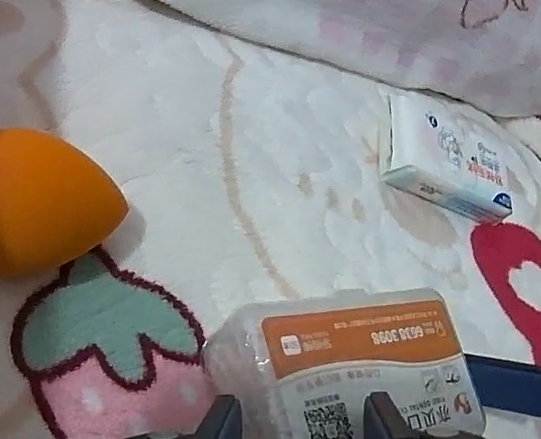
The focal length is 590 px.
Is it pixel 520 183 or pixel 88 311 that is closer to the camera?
pixel 88 311

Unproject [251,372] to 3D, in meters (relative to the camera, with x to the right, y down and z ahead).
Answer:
(-0.006, 0.042, 0.160)

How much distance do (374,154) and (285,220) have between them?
7.6 centimetres

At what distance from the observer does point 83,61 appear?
21.0 centimetres

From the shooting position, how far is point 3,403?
5.38 inches

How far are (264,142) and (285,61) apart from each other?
0.194 feet

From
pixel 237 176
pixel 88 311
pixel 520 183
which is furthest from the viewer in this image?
pixel 520 183

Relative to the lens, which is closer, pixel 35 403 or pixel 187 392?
pixel 35 403

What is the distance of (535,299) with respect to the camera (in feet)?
0.933

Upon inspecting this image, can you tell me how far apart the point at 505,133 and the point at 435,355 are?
0.234 meters

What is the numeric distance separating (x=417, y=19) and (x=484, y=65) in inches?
2.45

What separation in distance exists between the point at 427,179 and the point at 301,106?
68 mm

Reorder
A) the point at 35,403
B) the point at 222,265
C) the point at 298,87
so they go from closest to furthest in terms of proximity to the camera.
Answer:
1. the point at 35,403
2. the point at 222,265
3. the point at 298,87

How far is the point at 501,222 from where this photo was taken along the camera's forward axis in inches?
12.15

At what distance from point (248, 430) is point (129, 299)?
0.053m

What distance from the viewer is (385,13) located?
284 millimetres

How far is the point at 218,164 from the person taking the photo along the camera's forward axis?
22.0 centimetres

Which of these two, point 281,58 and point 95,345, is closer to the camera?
point 95,345

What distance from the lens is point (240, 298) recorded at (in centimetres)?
19.4

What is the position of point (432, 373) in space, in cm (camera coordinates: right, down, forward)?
(5.2, 4.9, 18.0)

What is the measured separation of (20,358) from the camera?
14.6 cm

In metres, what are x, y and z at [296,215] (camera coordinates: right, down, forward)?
(0.010, -0.002, 0.228)

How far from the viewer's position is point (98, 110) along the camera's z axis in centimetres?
20.3
